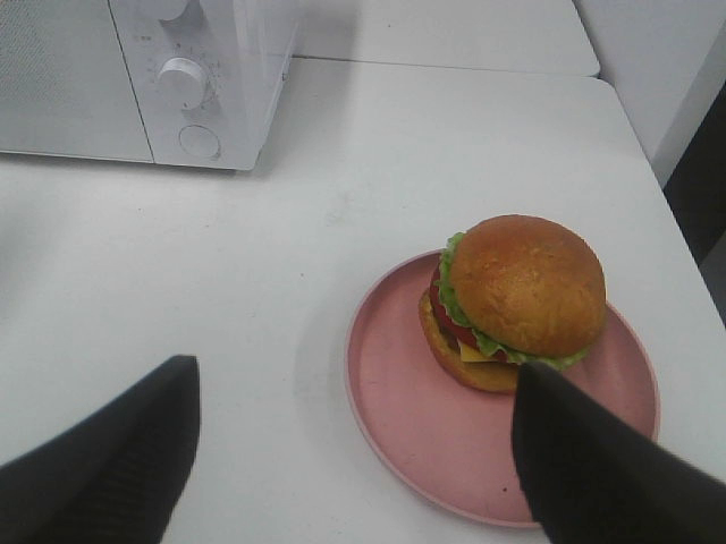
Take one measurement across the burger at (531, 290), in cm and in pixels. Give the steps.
Actual size ≈ 12.1 cm
Edges: (428, 340), (597, 259)
Size in pixels = √((597 - 428)² + (340 - 259)²) = 187 px
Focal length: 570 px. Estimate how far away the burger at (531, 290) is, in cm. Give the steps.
Distance = focal length · actual size / size in pixels = 570 · 12.1 / 187 = 36.9 cm
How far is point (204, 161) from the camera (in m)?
0.522
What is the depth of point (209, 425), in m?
0.369
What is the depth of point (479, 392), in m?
0.384
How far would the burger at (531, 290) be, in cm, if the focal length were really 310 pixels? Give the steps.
Distance = focal length · actual size / size in pixels = 310 · 12.1 / 187 = 20.1 cm
